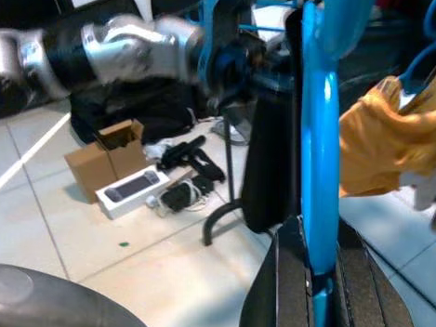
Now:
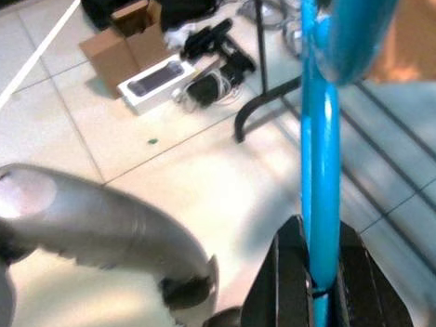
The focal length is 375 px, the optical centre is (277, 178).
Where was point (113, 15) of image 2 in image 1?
[99, 131]
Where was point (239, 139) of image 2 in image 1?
[207, 243]
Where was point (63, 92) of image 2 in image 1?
[42, 197]
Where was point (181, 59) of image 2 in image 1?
[157, 170]
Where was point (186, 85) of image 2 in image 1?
[160, 192]
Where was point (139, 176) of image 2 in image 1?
[108, 276]
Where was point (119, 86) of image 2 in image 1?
[96, 193]
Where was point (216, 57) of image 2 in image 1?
[189, 168]
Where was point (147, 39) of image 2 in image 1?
[128, 152]
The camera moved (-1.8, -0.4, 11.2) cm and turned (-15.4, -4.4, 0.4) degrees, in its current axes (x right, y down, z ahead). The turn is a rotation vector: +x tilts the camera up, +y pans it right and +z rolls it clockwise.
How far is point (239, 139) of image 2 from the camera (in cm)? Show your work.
Same point in image 1: (207, 243)
Lens distortion: small
Without the rotation = (207, 243) rotated by (15.4, 4.4, -0.4) degrees = (237, 142)
Disparity in y = 142 - 139 = 3 px, too small to triangulate
Depth ~ 113.4 cm
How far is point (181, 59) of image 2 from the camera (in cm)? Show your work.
Same point in image 1: (157, 170)
Lens distortion: small
Without the rotation = (157, 170) rotated by (15.4, 4.4, -0.4) degrees = (183, 68)
Disparity in y = 68 - 59 = 9 px, too small to triangulate
Depth ~ 128.3 cm
